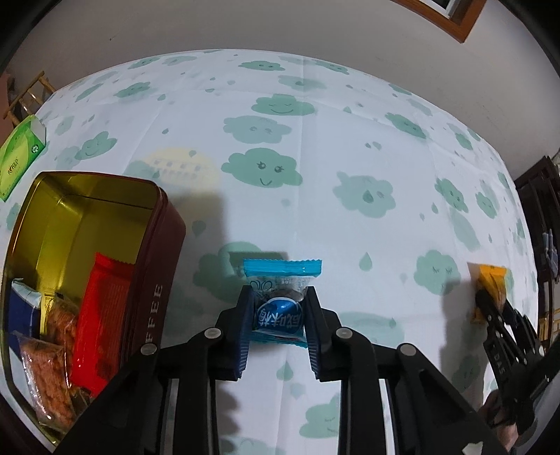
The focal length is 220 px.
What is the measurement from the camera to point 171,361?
0.062m

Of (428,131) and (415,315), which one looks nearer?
(415,315)

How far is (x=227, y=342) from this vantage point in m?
0.071

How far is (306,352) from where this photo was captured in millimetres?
132

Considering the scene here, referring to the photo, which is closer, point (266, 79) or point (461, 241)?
point (461, 241)

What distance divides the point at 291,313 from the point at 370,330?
0.084 meters

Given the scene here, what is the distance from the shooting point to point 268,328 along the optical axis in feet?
0.315

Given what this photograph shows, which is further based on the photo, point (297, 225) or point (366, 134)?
point (366, 134)

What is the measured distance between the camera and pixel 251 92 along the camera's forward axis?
21.8cm

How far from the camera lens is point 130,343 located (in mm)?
81

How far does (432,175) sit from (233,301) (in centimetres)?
26.4

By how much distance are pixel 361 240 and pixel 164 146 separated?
20.1 cm

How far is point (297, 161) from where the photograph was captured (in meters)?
0.186

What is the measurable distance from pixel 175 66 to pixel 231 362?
0.397m

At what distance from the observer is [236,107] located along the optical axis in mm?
205

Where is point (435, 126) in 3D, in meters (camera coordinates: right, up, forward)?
(0.272, 0.194, 0.264)

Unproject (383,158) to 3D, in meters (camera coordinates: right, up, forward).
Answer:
(0.114, 0.087, 0.205)

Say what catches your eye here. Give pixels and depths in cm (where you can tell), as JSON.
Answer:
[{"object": "open rectangular metal tin", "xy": [157, 265], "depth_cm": 11.1}, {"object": "flat red glossy wrapper", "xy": [102, 315], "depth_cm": 10.4}, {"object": "white tablecloth", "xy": [350, 217], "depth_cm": 17.2}, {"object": "green cardboard tissue box", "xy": [19, 157]}, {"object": "blue-and-white carton", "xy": [21, 315]}]
